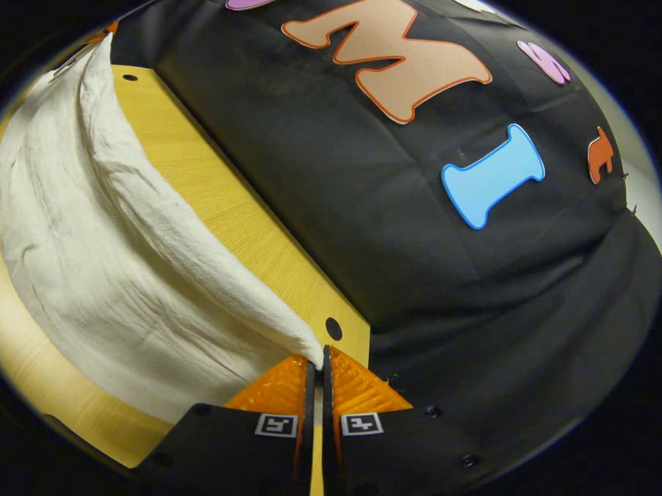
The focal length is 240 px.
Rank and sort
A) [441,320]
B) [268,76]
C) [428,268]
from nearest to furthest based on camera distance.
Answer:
[268,76] < [428,268] < [441,320]

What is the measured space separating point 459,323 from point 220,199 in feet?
2.441

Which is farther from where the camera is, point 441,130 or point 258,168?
point 258,168

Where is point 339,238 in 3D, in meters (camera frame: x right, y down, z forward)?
(0.019, -0.022, 0.498)

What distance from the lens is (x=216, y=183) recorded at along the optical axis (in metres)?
0.388

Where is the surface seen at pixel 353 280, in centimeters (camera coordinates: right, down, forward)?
(5.3, 8.8, 55.4)

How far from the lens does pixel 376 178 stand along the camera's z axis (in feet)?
1.380

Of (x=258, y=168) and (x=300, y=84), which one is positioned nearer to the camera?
(x=300, y=84)

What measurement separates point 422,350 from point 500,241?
476mm

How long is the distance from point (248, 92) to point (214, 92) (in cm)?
10.1

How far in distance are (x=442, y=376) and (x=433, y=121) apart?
2.712 ft

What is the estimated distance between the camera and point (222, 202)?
1.238 feet

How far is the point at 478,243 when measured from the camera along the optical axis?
1.531 feet

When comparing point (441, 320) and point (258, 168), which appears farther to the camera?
point (441, 320)

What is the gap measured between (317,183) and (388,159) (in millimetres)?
147

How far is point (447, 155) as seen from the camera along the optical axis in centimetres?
38.0

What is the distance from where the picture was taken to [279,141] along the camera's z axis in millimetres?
414

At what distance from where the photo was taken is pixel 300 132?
0.398 meters

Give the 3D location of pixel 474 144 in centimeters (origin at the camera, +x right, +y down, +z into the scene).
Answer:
(29.0, -23.4, 36.4)

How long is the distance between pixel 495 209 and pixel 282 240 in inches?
18.90

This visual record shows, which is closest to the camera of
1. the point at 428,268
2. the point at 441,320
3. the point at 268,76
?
the point at 268,76

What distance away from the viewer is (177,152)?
0.329 metres

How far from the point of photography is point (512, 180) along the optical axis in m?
0.391
